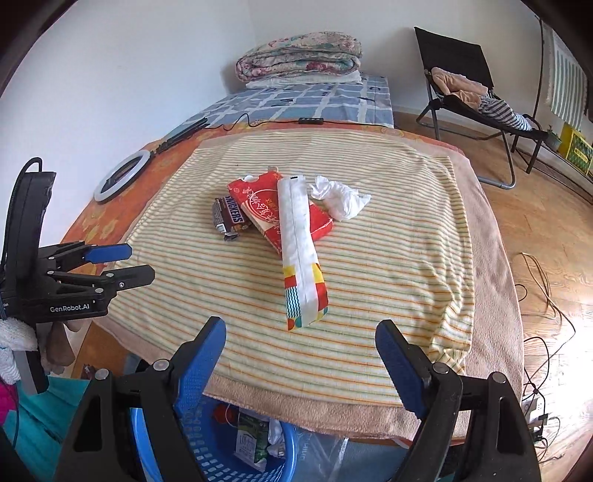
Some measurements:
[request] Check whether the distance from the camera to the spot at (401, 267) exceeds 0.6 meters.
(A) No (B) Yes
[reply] A
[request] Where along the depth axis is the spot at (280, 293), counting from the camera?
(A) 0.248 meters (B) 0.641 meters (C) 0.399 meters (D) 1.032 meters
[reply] A
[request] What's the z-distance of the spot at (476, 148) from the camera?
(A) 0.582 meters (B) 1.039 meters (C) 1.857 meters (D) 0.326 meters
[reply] B
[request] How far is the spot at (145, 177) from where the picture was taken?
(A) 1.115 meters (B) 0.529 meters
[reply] B
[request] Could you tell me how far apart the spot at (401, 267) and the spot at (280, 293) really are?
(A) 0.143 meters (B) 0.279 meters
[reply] A
